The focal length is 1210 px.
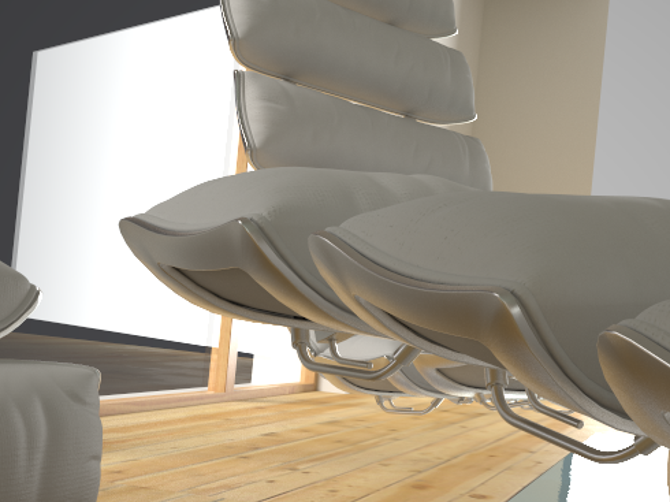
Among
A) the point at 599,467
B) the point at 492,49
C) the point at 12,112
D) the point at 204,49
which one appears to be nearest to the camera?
the point at 12,112

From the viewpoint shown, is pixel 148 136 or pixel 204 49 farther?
pixel 204 49

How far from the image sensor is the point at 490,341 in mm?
422

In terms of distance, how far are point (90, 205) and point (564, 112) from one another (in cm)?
432

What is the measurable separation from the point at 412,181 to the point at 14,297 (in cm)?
42

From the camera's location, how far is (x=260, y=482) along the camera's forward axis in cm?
242

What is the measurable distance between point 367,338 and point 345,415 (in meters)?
2.69

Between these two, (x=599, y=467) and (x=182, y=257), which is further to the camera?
(x=599, y=467)

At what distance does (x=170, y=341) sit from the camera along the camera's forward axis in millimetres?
3832

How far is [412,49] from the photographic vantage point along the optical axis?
1910 mm

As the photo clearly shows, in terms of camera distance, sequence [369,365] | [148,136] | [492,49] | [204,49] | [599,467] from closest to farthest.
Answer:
[369,365] → [599,467] → [148,136] → [204,49] → [492,49]

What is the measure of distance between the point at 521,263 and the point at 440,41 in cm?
600

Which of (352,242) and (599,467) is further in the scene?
(599,467)

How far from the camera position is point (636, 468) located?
3.28m

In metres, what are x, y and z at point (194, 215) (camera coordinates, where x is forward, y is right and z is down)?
(0.59, -0.07, -0.02)

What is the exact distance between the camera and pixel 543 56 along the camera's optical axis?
7133 millimetres

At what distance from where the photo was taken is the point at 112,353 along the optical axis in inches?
137

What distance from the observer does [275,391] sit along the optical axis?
472 cm

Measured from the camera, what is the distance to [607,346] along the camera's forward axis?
14.4 inches

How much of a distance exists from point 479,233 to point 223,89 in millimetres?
3702

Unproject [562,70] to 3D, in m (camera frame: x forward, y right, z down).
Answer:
(7.09, 1.34, -1.06)

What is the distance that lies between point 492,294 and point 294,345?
29cm

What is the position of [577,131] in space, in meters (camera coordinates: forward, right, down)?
(7.04, 1.42, -0.69)
